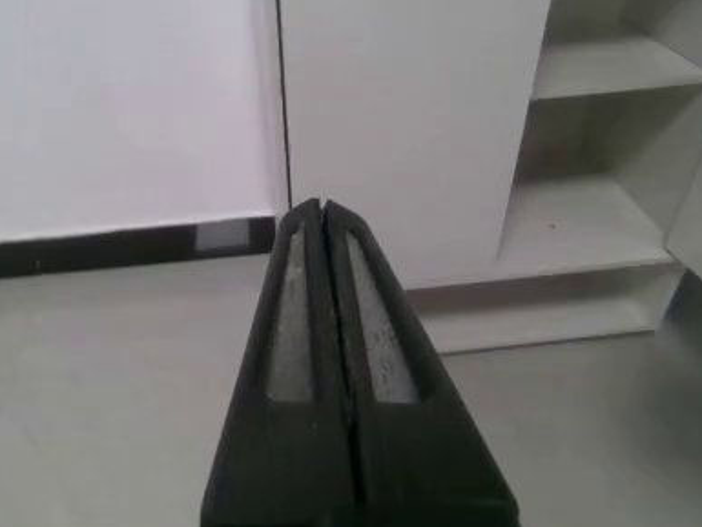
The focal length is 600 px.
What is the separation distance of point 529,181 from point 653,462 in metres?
0.390

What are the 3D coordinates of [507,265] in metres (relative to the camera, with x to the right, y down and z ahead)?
(0.189, 0.001, 0.762)

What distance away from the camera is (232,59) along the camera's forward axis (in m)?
0.756

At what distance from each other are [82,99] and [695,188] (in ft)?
2.498

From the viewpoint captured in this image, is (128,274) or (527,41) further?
(128,274)

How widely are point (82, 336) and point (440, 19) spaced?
62.9 cm

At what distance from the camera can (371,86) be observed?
549 mm

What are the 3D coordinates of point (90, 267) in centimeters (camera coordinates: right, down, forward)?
(-41.5, 0.6, 88.7)

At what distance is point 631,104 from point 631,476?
46.3 centimetres

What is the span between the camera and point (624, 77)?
27.36 inches

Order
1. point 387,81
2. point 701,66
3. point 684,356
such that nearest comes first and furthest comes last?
point 387,81 < point 701,66 < point 684,356

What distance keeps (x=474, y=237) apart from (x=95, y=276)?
0.574 meters

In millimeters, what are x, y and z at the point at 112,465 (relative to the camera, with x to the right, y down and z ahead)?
(-284, 240, 671)

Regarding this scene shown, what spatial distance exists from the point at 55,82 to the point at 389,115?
0.461 meters

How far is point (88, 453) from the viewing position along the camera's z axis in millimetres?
680

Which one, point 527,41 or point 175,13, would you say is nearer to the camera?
point 527,41

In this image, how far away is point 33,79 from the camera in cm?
71.7

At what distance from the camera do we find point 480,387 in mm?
796

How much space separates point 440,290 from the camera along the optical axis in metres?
0.889

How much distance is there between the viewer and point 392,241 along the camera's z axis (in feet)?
2.211

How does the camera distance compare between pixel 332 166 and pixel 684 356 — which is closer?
pixel 332 166

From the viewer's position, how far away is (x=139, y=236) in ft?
2.878

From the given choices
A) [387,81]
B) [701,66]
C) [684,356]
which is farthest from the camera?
[684,356]
